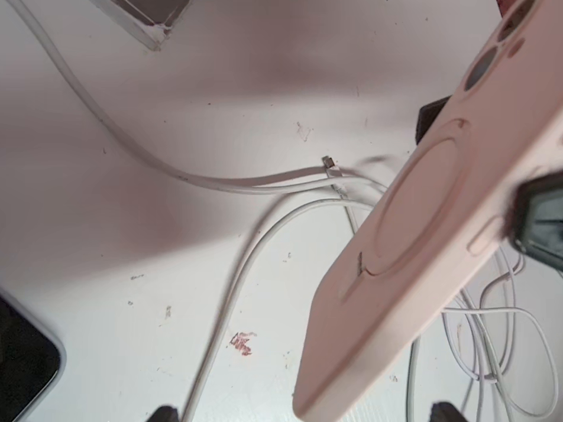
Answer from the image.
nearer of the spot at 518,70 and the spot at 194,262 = spot at 518,70
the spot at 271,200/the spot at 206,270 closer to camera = spot at 206,270
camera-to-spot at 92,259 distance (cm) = 21
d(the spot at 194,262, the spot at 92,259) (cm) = 5
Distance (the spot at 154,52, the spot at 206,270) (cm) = 13
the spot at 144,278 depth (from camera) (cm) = 22
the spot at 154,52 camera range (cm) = 25
